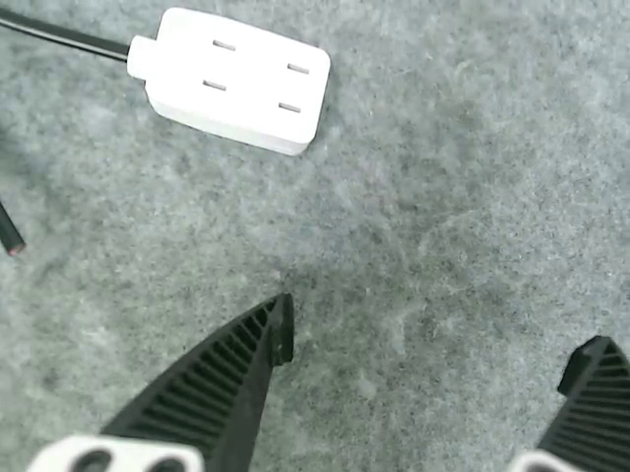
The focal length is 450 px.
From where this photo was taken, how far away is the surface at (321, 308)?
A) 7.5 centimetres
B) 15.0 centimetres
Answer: B
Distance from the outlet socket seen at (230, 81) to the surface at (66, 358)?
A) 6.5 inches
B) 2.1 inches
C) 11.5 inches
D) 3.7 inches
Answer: D
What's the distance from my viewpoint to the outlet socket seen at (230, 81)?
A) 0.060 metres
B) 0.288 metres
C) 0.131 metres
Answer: C
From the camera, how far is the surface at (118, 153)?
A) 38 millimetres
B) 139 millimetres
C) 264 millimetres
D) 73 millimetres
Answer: B
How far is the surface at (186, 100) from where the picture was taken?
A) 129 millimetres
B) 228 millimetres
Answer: A
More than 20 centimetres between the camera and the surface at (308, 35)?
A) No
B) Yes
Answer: A
